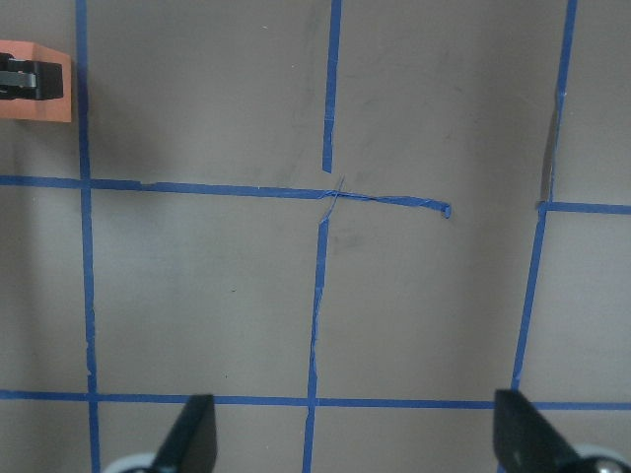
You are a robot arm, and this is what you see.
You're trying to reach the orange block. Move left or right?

left

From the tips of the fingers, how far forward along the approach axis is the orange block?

0.272 m

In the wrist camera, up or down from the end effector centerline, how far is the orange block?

up by 0.149 m

